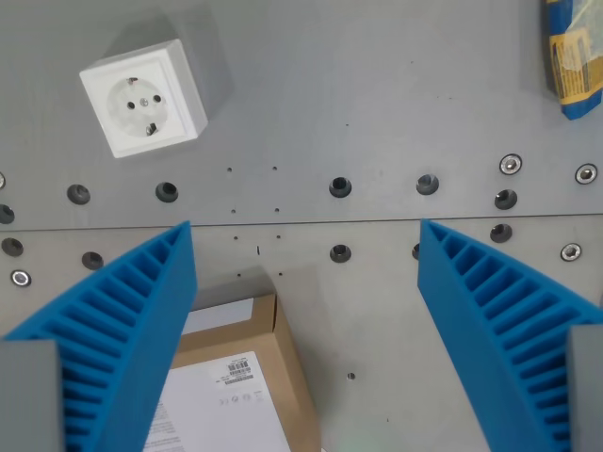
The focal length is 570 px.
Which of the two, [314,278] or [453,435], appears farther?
[453,435]

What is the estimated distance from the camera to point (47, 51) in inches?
16.31

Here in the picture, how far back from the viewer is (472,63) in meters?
0.419

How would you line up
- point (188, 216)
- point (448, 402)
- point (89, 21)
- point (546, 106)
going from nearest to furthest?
point (89, 21) < point (546, 106) < point (188, 216) < point (448, 402)

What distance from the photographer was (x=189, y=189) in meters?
0.461

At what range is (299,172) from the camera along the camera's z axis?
455 mm

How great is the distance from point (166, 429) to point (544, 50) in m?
0.424

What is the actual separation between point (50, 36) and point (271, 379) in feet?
1.008

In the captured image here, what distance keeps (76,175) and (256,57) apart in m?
0.172

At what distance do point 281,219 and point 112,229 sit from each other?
141 millimetres

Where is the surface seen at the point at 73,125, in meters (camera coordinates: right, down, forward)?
(-0.176, -0.081, 0.438)

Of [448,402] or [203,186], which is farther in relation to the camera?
[448,402]

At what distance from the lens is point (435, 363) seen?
21.05 inches

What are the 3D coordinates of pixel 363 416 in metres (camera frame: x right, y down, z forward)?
(0.058, 0.183, 0.565)

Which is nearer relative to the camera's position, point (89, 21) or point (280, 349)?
point (89, 21)

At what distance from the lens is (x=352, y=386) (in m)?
0.548

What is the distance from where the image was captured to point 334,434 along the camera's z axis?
575 millimetres

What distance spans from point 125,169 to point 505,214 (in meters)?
0.310

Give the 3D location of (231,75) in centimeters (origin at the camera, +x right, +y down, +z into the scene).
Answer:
(-5.4, -11.5, 42.2)

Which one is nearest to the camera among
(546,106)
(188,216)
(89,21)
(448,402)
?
(89,21)

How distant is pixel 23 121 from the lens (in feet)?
1.433

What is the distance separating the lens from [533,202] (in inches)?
18.48
